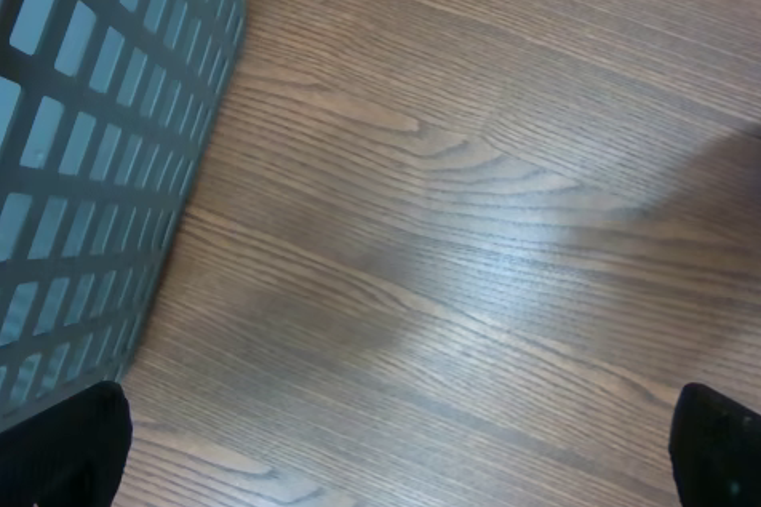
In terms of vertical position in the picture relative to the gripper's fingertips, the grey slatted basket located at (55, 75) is further up.
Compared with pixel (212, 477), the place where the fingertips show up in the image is higher.
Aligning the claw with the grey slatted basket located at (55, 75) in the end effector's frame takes 119 mm left and 40 mm up.
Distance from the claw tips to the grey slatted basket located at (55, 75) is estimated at 172 mm.
